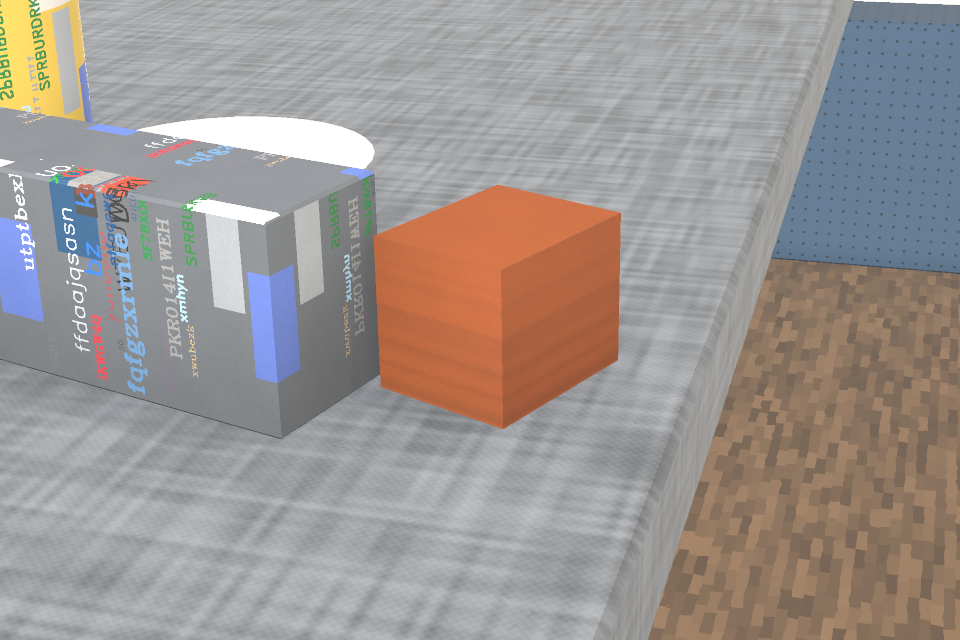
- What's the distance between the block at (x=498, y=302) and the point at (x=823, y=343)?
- about 2389 millimeters
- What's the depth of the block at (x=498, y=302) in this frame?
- about 308 millimeters
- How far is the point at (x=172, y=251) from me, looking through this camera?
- about 312 millimeters
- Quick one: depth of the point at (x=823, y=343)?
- about 2624 millimeters
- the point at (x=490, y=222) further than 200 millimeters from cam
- yes
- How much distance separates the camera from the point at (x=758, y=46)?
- about 629 millimeters
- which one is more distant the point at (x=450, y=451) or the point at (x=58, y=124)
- the point at (x=58, y=124)
